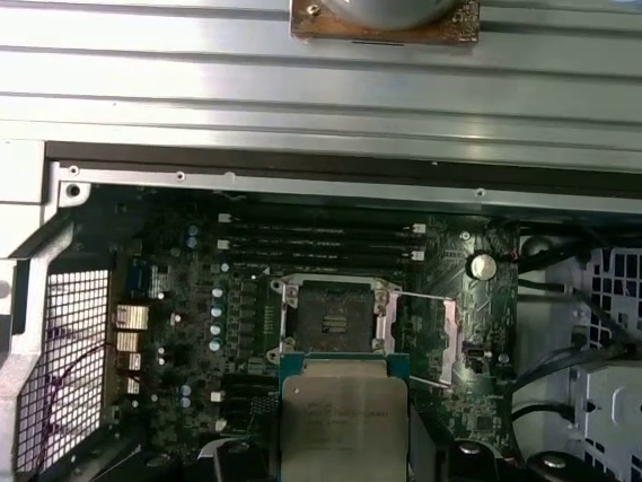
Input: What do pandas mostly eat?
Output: Mostly bamboo
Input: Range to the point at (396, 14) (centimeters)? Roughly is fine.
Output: approx. 35cm
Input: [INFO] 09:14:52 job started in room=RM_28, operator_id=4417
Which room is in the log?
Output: The room in the log is RM_28.
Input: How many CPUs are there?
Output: There is one CPU.
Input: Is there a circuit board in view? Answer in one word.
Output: Yes
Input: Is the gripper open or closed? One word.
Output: Closed
